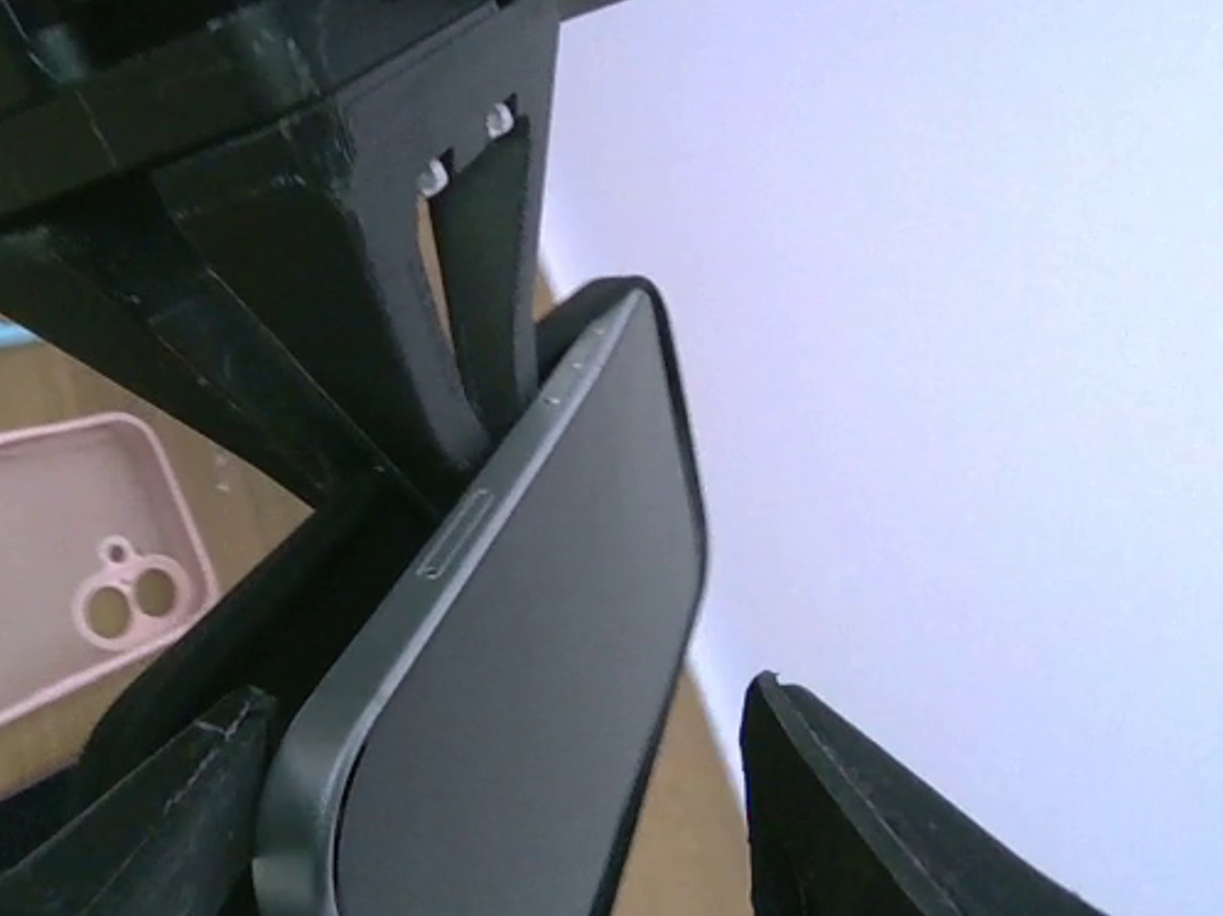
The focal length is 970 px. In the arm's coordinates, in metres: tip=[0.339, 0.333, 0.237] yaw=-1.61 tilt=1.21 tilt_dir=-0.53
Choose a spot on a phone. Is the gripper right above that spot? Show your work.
Phone: pixel (524, 679)
Where the gripper would land: (472, 749)
Gap right in the image ≈ 0.013 m
Gap up in the image ≈ 0.010 m
Image right, in the arm's axes = (cos(yaw), sin(yaw)) = (cos(-1.61), sin(-1.61)) = (-0.039, -0.999)
Image up, in the arm's axes = (-sin(yaw), cos(yaw)) = (0.999, -0.039)
Move = gap right × image right + gap up × image up = 0.013 × (-0.039, -0.999) + 0.010 × (0.999, -0.039) = (0.009, -0.013) m
Goal = tip + move = (0.339, 0.333) + (0.009, -0.013) = (0.348, 0.320) m
Length of the move = √(0.009² + (-0.013)²) = 0.016 m
Lined up (within 0.02 m)? 0.016 < 0.02, so yes
